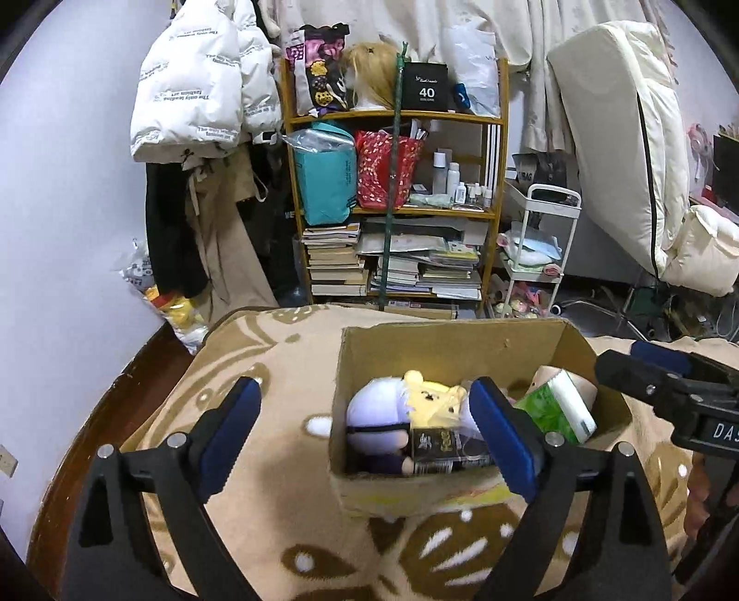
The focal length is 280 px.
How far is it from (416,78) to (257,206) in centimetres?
69.6

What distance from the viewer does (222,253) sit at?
2.894 feet

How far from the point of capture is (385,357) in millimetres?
272

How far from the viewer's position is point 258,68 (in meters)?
0.534

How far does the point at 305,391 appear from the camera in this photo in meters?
0.327

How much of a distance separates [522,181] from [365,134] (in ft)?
1.698

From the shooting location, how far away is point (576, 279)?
3.870 feet

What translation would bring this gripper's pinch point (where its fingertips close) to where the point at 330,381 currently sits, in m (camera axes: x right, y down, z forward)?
(-0.043, 0.064, 0.209)

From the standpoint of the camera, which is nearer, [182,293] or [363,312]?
[363,312]

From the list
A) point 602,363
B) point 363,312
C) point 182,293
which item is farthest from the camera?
point 182,293

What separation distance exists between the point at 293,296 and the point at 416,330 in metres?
0.984

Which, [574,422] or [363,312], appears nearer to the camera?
[574,422]

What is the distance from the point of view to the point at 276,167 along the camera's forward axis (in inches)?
37.79

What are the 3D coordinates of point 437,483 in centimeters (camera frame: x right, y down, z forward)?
(4.3, 10.9, 14.2)

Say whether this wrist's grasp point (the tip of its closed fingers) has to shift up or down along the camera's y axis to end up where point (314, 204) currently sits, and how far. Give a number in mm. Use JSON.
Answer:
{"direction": "up", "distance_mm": 340}

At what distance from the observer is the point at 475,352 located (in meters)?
0.272

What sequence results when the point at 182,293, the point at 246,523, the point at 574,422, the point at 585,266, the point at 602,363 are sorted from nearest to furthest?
the point at 602,363 < the point at 574,422 < the point at 246,523 < the point at 182,293 < the point at 585,266

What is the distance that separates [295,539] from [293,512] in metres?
0.028

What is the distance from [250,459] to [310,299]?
2.903 ft

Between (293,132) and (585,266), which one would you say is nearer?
(293,132)

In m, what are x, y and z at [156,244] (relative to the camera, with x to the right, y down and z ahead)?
(-0.652, -0.177, 0.699)

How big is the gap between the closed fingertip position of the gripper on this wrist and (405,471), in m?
0.115

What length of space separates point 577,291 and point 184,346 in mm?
1879

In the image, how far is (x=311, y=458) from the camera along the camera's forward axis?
252 mm

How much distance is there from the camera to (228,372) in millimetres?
366

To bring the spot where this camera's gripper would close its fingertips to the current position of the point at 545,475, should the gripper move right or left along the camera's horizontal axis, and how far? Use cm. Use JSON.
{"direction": "right", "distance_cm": 4.9}

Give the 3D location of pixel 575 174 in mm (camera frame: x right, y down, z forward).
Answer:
(844, -509, 830)
